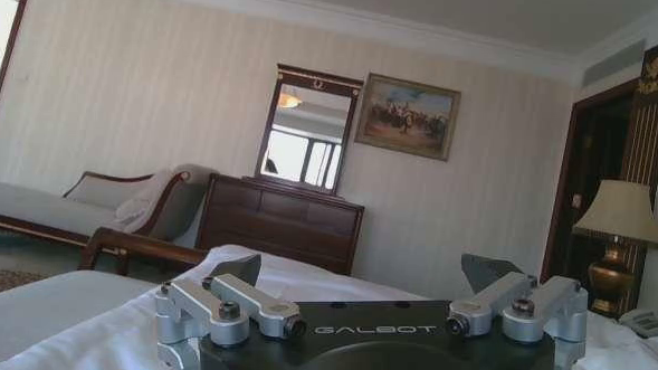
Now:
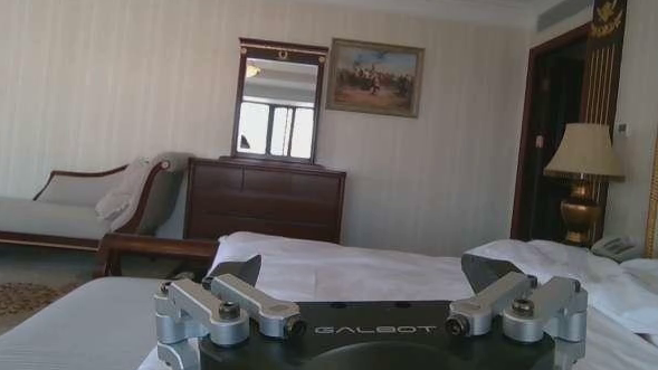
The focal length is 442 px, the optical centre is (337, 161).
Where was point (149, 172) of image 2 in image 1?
[168, 181]
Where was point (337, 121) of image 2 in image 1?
[365, 155]
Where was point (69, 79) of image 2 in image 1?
[115, 88]
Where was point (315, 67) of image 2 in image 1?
[349, 100]
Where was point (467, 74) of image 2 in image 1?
[504, 122]
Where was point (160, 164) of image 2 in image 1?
[180, 175]
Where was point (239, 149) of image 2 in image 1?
[263, 171]
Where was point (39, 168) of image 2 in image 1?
[74, 168]
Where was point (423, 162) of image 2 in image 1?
[449, 208]
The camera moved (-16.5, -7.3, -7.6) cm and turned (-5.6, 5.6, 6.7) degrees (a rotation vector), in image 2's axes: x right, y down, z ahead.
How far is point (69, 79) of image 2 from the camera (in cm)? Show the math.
Match in image 1: (115, 88)
Lens distortion: small
Without the rotation = (115, 88) rotated by (5.6, -5.6, -6.7) degrees = (43, 69)
Parallax in x = 43 - 69 = -26 px
Pixels from centre = 43 - 337 = -294 px
Depth = (focal length * move right - pixels from centre * move ahead) / parallax = (442 * (-16.5) - (-294) * (-7.6)) / (-26) = (-7293 - 2234.4) / (-26) = -9527.4 / (-26) = 366.4 cm
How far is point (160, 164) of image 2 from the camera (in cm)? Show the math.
Match in image 1: (180, 175)
Lens distortion: small
Without the rotation = (180, 175) rotated by (5.6, -5.6, -6.7) degrees = (130, 153)
Parallax in x = 130 - 160 = -30 px
Pixels from centre = 130 - 337 = -207 px
Depth = (focal length * move right - pixels from centre * move ahead) / parallax = (442 * (-16.5) - (-207) * (-7.6)) / (-30) = (-7293 - 1573.2) / (-30) = -8866.2 / (-30) = 295.5 cm
